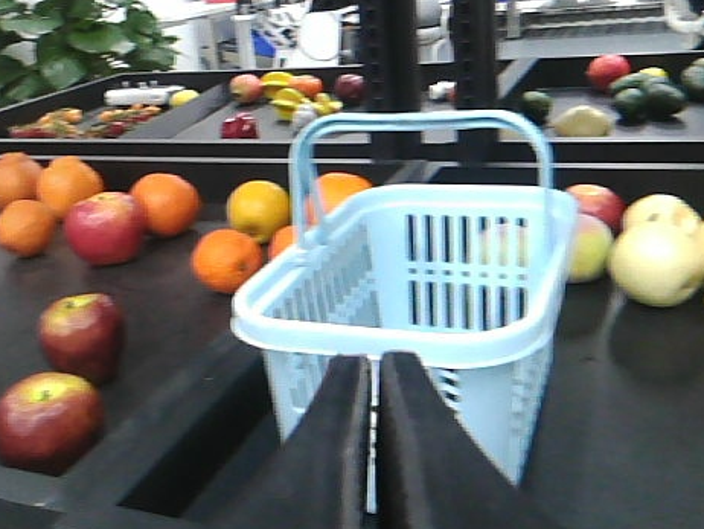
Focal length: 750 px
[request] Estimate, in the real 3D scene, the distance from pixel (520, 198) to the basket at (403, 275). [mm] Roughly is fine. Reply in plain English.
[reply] My estimate is 129 mm.
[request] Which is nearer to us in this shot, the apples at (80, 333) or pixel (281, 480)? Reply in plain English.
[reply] Pixel (281, 480) is closest.
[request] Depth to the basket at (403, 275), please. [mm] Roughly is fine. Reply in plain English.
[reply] Around 690 mm.
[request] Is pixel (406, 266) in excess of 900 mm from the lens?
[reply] no
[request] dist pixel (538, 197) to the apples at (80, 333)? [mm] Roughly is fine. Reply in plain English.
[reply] Somewhere around 411 mm.
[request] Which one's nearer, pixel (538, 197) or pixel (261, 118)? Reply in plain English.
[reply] The closer one is pixel (538, 197).
